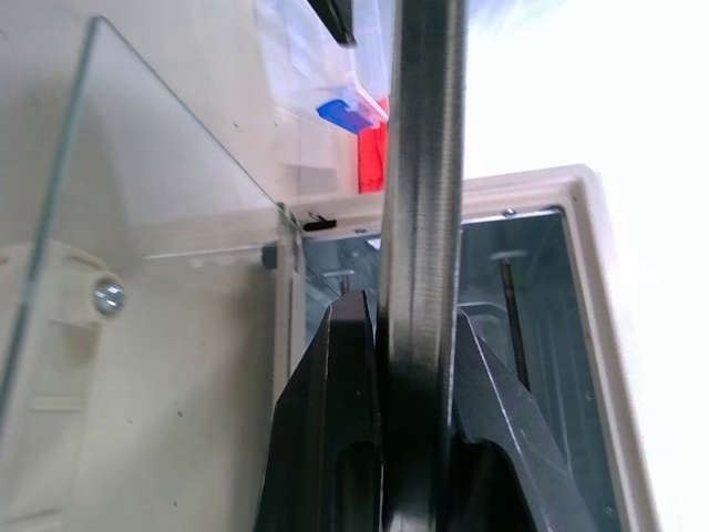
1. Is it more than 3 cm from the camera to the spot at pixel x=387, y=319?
yes
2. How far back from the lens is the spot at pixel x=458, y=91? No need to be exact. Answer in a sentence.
It's 6 cm away.
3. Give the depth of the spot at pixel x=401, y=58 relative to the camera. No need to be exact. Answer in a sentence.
That's 6 cm.
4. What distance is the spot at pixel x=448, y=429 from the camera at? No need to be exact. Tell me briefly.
Somewhere near 6 cm.
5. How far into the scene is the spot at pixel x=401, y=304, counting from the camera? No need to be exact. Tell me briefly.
Somewhere near 6 cm.
